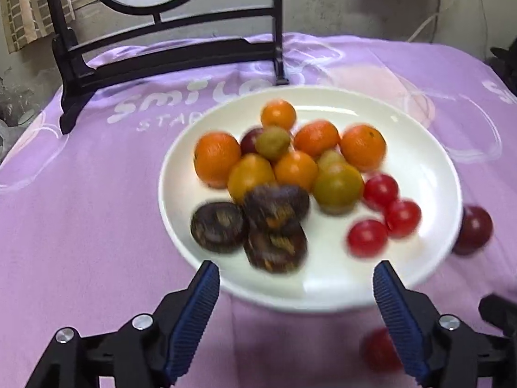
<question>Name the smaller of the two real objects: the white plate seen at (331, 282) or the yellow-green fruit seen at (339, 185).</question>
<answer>yellow-green fruit</answer>
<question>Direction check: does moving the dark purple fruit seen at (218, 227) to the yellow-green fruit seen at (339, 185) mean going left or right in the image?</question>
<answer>right</answer>
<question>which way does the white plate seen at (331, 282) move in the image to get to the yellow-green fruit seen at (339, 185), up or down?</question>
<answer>up</answer>
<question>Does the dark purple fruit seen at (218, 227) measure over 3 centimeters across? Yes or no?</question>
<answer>yes</answer>
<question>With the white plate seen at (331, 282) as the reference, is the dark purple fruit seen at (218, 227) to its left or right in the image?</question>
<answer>left</answer>
